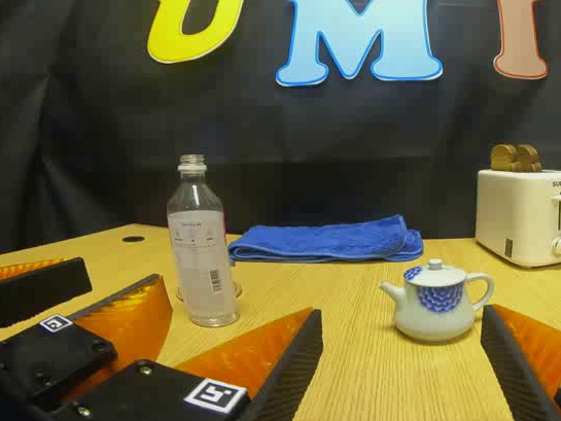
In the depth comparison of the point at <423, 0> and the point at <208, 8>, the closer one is the point at <423, 0>.
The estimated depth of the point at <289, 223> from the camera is 73.5 cm.
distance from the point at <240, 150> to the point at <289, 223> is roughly 21.2 cm
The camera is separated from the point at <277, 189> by 72.2 cm.
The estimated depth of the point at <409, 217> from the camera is 65.3 cm.
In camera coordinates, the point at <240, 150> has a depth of 72.4 cm.
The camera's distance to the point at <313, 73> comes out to 63.9 cm.
